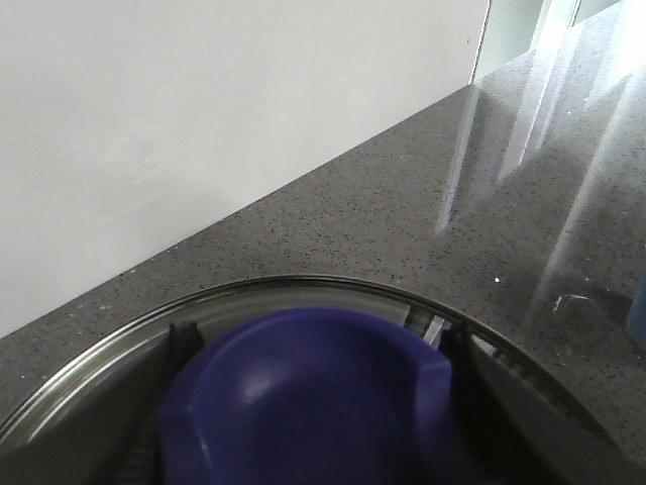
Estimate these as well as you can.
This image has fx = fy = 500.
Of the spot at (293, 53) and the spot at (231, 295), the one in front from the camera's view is the spot at (231, 295).
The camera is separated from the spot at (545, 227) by 46.9 centimetres.
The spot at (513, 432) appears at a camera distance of 7.2 centimetres.
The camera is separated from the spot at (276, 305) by 17.9 centimetres.
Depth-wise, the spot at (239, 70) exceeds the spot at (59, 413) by 24.3 centimetres.
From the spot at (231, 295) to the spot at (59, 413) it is 6.3 centimetres.
